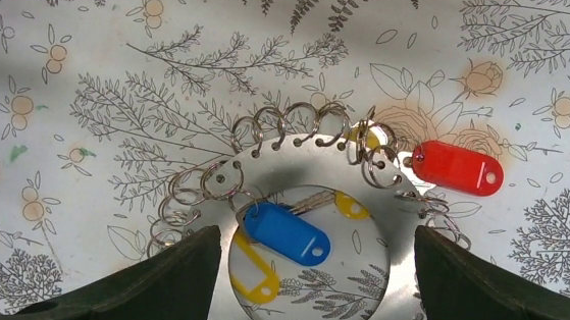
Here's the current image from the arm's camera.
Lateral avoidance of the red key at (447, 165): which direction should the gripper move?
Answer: Left.
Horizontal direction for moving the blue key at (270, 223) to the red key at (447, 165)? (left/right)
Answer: Right.
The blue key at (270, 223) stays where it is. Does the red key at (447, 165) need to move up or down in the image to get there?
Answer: Down.
